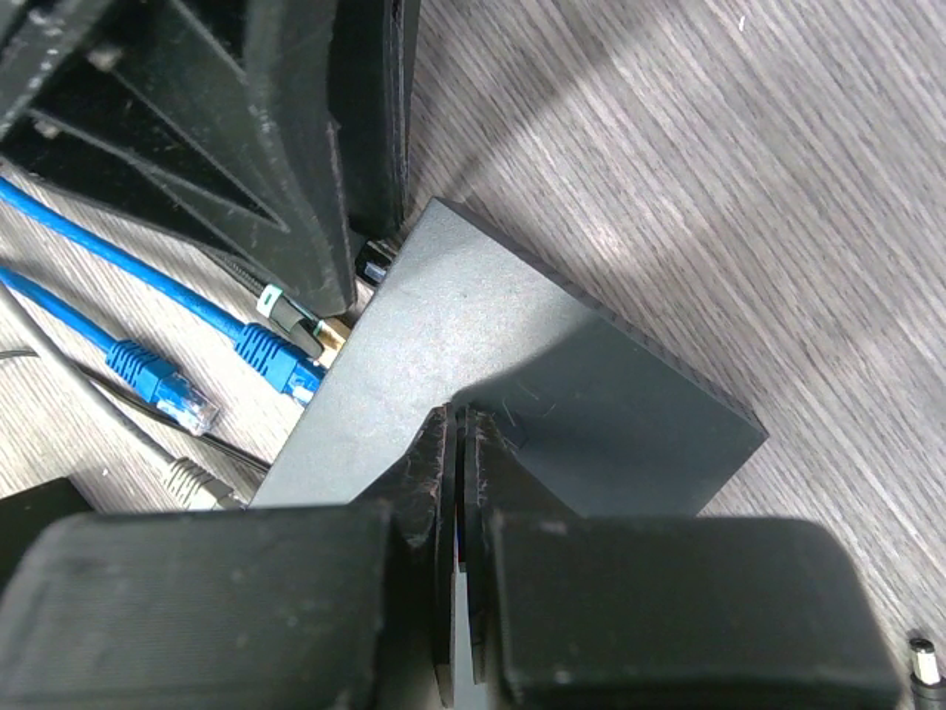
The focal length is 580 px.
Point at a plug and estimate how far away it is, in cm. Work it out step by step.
Position in the image: (155, 377)
Opposite edges: (117, 342), (208, 430)
Size in the image = √((208 - 117)² + (430 - 342)²) = 127 px
True size ≈ 4.5 cm
Distance from the camera = focal length · true size / size in the image = 580 · 4.5 / 127 = 20.6 cm
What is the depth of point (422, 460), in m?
0.104
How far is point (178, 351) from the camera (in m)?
0.207
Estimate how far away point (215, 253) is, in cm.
13.7
